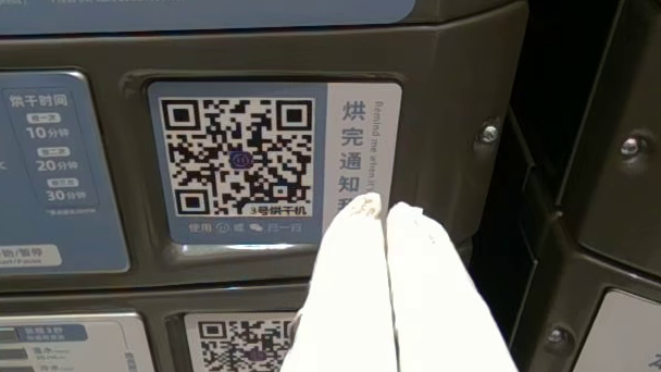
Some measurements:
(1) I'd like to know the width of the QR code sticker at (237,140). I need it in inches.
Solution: 2.4 inches
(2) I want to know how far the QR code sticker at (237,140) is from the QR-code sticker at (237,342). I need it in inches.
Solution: 5.1 inches
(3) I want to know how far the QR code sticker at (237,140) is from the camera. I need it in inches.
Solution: 11.6 inches
